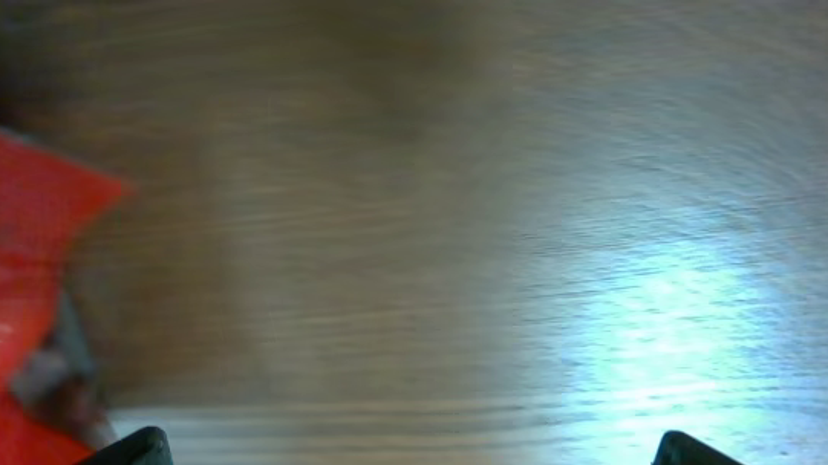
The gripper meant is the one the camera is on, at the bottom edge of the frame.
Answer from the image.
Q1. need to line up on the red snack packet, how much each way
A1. Left 10.5 cm and up 3.5 cm.

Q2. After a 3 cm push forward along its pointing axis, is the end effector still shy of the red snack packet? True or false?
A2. True.

